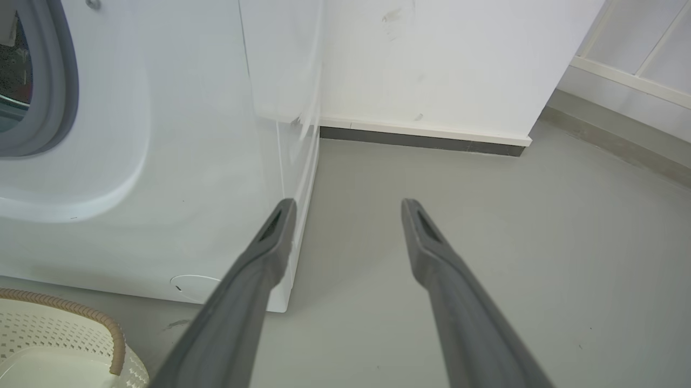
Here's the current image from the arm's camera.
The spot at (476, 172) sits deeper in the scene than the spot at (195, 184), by 577 mm.
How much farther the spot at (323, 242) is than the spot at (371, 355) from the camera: 162 mm.
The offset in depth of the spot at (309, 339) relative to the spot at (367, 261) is -120 mm.
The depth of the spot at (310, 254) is 575 mm.
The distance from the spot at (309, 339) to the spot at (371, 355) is 109 mm.
